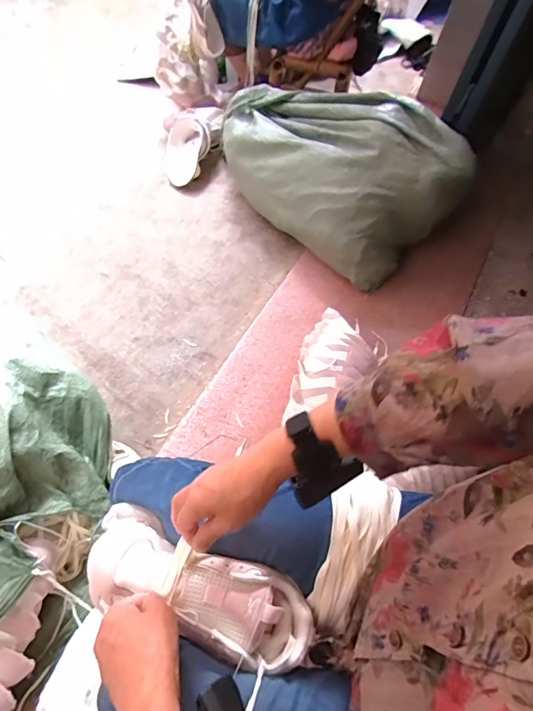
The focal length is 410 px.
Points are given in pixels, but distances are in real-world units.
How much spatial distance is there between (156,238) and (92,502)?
860 mm

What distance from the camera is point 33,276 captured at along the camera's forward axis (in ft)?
3.999

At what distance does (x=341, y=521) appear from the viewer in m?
0.454

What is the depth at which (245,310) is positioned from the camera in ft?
3.925

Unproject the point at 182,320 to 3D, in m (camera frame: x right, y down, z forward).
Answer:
(-0.232, -0.098, 1.140)

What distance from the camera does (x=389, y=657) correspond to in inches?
12.95

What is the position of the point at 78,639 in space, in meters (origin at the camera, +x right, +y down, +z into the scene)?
(-0.313, 0.474, 0.687)

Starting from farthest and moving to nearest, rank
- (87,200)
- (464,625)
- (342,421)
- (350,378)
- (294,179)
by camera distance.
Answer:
(87,200), (294,179), (350,378), (342,421), (464,625)

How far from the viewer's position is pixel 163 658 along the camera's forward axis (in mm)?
310

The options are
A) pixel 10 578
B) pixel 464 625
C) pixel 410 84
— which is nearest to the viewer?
pixel 464 625

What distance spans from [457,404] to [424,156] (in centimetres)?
96.0

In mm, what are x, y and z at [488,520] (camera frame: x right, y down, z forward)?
(145, 108, 269)

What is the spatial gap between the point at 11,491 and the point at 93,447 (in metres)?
0.157

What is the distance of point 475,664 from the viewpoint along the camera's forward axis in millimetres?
236

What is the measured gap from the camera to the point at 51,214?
137.6 cm

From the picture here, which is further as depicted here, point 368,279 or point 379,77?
point 379,77

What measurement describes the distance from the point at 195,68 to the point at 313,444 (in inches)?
64.26

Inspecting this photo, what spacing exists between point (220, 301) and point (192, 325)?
11.9 centimetres

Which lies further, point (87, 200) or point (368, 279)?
point (87, 200)

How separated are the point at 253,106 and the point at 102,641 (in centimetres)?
135.5

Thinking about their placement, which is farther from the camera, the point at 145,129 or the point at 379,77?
the point at 379,77

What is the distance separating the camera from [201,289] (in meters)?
1.213

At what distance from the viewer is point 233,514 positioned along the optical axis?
14.25 inches
